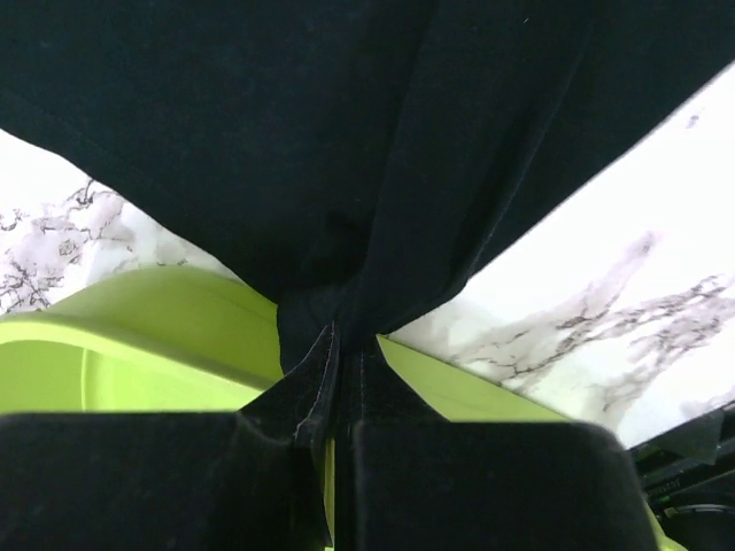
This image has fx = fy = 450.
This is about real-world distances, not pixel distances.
est. distance the spot at pixel column 667, row 403 to the spot at pixel column 380, row 458 - 271 mm
the spot at pixel column 538, row 369 depth - 241 mm
camera depth of the spot at pixel column 192, row 255 - 227 mm
the spot at pixel column 268, row 467 depth estimate - 42 mm
distance camera to the spot at pixel column 380, row 458 - 32 mm
the spot at pixel column 117, row 32 depth from viewpoint - 170 mm
the spot at pixel column 667, row 403 z-depth - 243 mm
